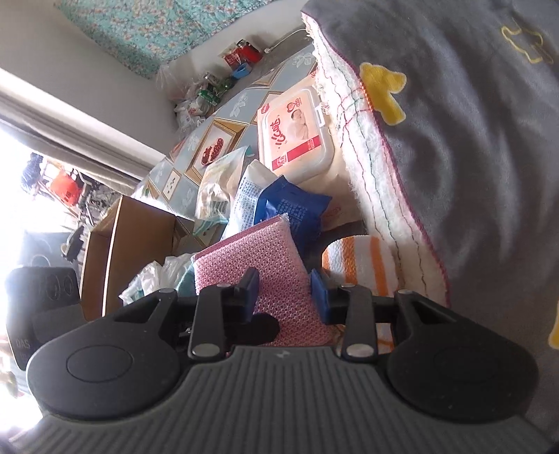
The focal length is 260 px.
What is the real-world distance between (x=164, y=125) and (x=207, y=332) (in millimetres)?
1963

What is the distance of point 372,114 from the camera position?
181mm

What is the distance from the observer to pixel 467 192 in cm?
13.3

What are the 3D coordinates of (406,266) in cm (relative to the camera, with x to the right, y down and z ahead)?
(7.3, 3.3, 14.2)

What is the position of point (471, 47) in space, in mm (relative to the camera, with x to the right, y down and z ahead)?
(169, -149, 152)

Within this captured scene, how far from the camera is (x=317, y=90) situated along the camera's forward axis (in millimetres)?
252

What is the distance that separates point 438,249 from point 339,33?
237 mm

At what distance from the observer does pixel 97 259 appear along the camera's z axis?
21.54 inches

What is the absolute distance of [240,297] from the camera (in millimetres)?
95

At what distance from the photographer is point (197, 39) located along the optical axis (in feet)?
4.611

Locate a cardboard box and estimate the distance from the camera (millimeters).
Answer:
(129, 244), 386 millimeters

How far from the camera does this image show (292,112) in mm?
266

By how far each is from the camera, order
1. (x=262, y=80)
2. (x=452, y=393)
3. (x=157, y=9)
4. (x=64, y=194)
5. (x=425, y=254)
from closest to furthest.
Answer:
(x=452, y=393), (x=425, y=254), (x=262, y=80), (x=157, y=9), (x=64, y=194)

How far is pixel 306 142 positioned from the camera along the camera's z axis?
24.2 cm

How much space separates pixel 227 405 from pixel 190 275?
233 millimetres

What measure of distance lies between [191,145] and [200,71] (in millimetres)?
1504

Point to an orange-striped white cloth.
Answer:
(360, 265)

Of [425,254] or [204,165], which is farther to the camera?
[204,165]

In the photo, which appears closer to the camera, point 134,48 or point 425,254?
point 425,254
